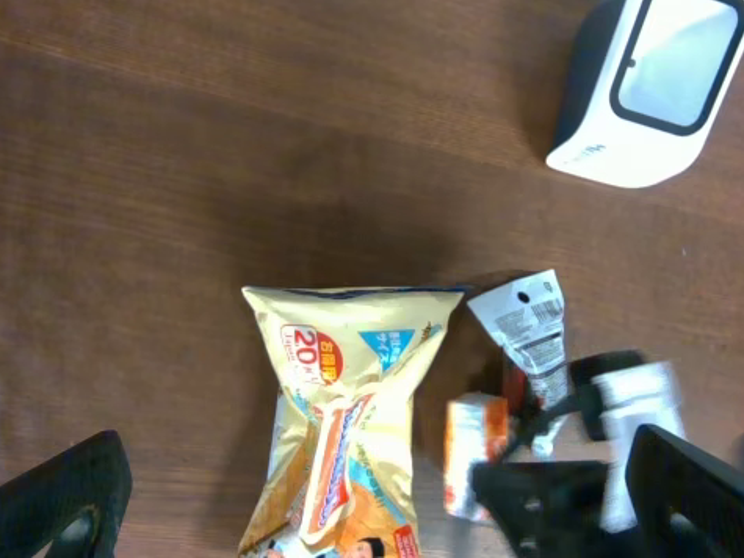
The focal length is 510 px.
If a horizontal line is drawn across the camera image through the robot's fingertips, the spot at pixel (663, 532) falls below it.
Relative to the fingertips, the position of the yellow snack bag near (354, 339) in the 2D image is higher.
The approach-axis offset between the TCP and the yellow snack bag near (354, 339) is 170 millimeters.
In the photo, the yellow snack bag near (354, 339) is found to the left of the gripper.
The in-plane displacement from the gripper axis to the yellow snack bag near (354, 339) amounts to 15 millimeters to the left and 85 millimeters down.
